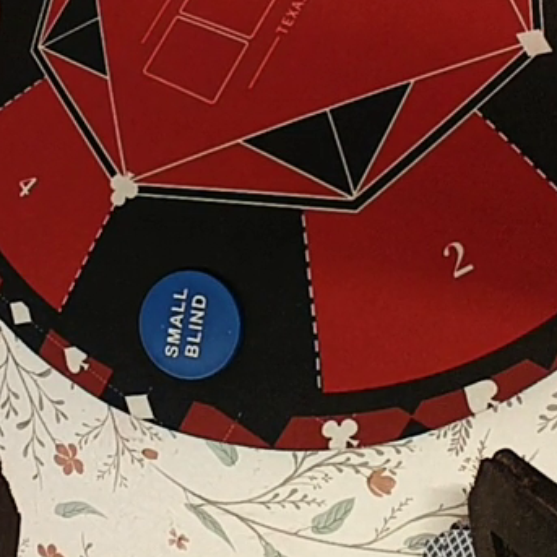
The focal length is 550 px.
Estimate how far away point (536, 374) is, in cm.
19.3
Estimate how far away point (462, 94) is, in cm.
22.3
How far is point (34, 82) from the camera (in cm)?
29.8
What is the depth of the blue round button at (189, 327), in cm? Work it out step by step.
Actual size: about 4.8 cm
Endpoints: (189, 272), (189, 379)
Size in pixels = 379 - 272 = 107 px
Depth = focal length * actual size / size in pixels = 550 * 4.8 / 107 = 24.7 cm
